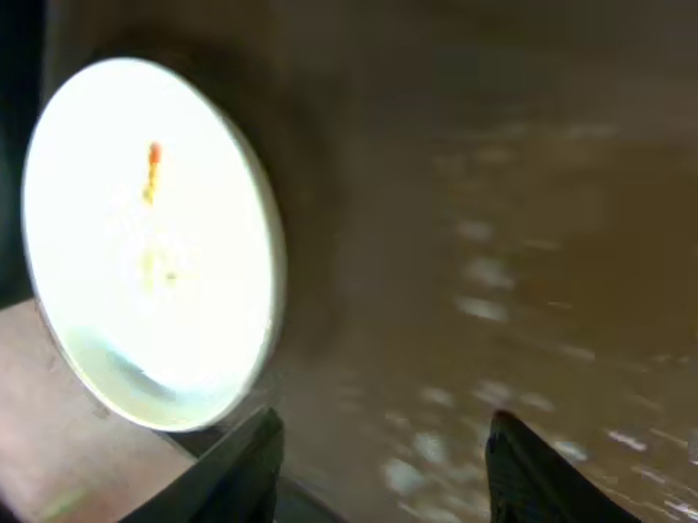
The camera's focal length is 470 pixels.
Find: distance between gripper tips and the plate at column 153, row 249. Write absent for anything that's not in the picture.
Approx. 211 millimetres
